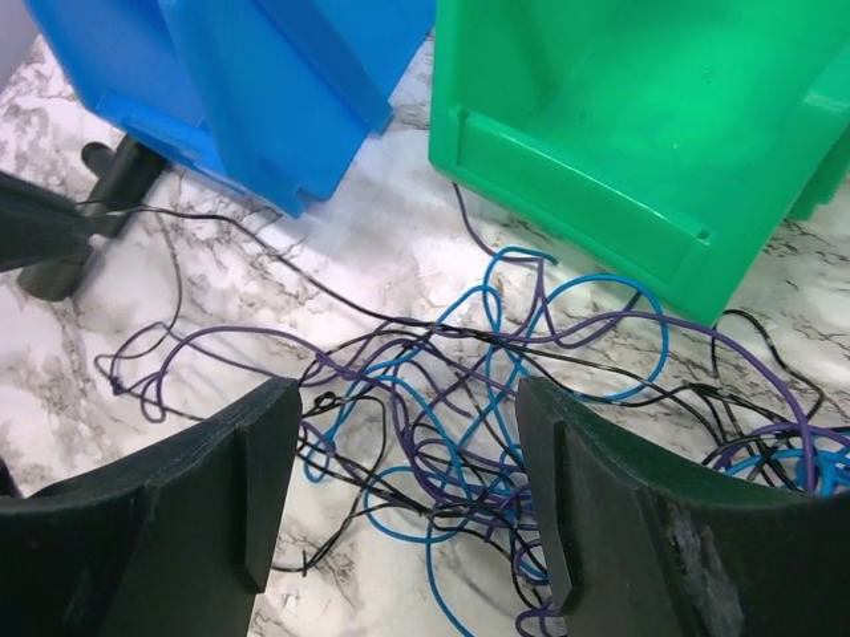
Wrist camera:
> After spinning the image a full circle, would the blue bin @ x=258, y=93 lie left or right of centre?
Left
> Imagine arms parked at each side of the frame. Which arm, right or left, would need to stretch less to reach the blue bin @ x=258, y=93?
Left
